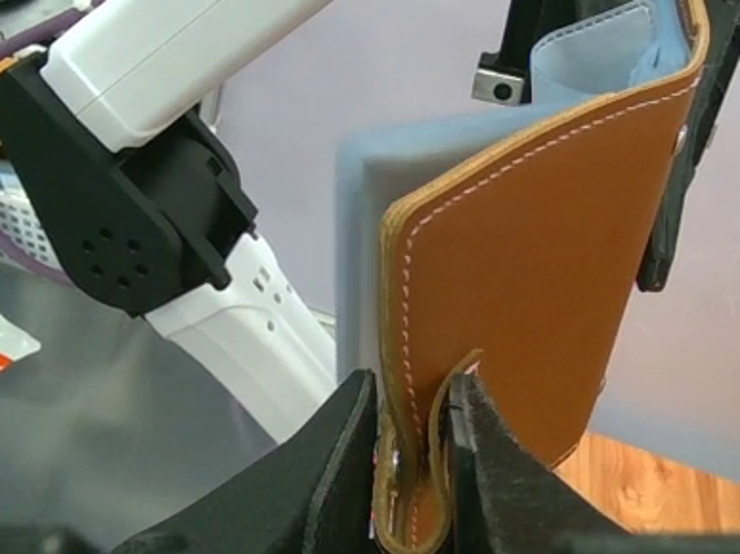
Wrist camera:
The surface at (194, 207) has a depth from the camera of 42 cm.
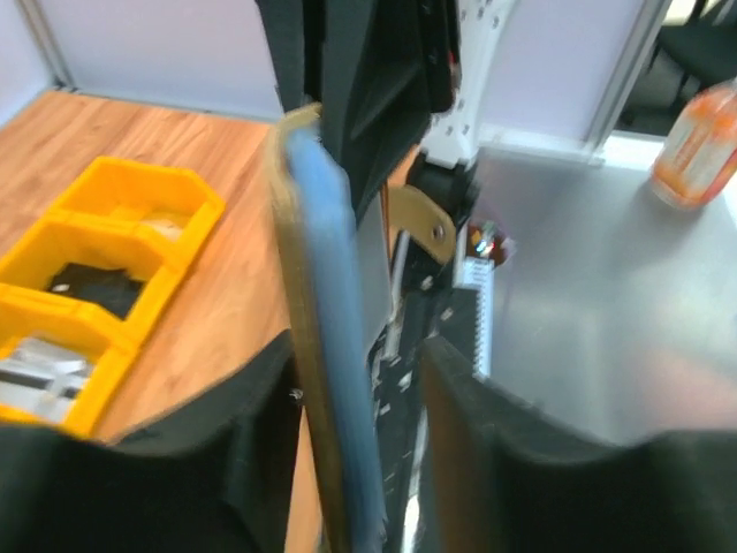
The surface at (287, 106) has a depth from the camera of 16 cm.
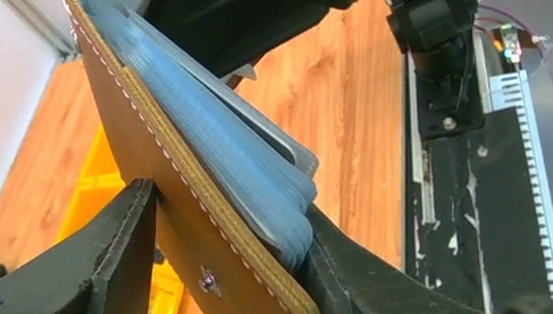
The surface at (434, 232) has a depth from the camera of 60 cm.
